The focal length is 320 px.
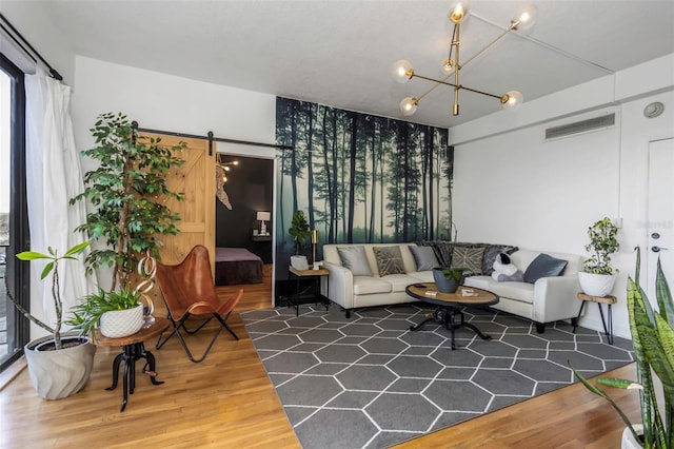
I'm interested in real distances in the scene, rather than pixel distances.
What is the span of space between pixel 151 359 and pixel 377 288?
255 centimetres

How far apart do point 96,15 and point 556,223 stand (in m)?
5.51

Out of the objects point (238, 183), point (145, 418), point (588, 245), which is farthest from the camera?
point (238, 183)

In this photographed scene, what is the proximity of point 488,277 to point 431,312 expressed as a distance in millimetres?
948

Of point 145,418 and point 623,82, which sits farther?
point 623,82

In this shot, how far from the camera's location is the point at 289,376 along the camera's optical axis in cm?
245

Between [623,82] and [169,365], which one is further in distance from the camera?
[623,82]

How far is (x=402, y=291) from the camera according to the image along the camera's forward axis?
4.22 meters

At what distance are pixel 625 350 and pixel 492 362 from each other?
1477 mm

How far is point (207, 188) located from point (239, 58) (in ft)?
5.04

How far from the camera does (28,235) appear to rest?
265 centimetres

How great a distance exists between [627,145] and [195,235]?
5.11 m

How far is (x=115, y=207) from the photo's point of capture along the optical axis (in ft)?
10.4

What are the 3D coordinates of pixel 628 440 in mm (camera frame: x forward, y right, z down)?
(1027, 942, 697)

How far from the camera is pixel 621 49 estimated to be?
10.0 ft

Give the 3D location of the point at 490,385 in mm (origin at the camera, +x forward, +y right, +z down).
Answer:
(2354, 1136, 1191)

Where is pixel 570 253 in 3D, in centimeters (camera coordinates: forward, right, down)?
(407, 299, 37)

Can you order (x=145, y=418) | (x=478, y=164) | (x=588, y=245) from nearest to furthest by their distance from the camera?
1. (x=145, y=418)
2. (x=588, y=245)
3. (x=478, y=164)

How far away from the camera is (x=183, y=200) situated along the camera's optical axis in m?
3.74

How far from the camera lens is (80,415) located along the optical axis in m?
1.93

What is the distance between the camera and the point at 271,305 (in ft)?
14.5

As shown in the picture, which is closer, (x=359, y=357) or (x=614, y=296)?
(x=359, y=357)

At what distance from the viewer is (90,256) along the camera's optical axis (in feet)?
10.1
